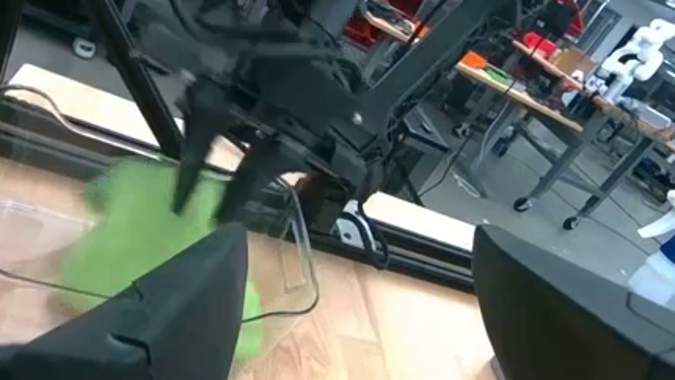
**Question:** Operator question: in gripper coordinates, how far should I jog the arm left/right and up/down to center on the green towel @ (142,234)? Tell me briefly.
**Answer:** You'd move 126mm left and 117mm down.

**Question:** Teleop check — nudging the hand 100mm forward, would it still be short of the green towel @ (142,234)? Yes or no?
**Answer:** yes

